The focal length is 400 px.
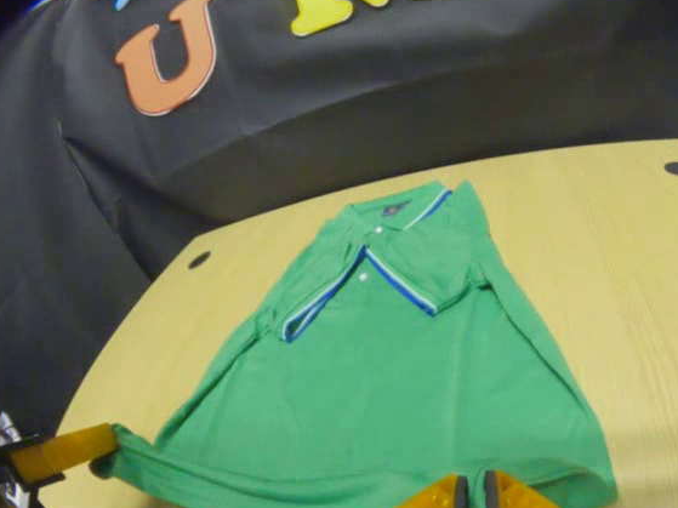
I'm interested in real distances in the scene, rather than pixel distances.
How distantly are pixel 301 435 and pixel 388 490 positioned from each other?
0.337ft

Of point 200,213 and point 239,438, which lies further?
point 200,213

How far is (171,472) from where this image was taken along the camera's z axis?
0.29m

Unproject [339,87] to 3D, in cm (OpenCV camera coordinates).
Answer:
(-2.3, -31.9, 61.6)

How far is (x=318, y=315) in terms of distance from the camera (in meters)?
0.41

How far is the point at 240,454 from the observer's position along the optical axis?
0.962 feet

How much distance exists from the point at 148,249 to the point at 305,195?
552mm

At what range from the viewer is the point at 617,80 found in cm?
44.5

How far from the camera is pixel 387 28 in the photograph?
53.1 centimetres

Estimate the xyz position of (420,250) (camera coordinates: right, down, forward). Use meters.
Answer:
(0.088, -0.005, 0.421)

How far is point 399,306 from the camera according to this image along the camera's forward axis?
0.36 metres

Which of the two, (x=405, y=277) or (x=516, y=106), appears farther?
(x=516, y=106)

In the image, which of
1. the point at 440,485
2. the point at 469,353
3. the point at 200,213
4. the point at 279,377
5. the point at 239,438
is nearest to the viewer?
the point at 440,485

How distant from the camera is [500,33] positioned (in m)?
0.47

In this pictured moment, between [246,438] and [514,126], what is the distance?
23.91 inches

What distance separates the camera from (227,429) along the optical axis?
1.067 ft

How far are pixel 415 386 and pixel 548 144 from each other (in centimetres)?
51.6

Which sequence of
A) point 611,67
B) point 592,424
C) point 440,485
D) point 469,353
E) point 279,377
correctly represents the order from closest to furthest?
point 440,485
point 592,424
point 469,353
point 279,377
point 611,67

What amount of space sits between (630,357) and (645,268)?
11.4 centimetres

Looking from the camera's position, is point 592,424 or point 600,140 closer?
point 592,424

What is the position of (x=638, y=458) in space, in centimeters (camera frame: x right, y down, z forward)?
(16.4, 13.3, 14.4)

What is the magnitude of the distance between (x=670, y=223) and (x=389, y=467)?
379 mm

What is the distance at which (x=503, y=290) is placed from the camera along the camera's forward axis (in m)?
0.30
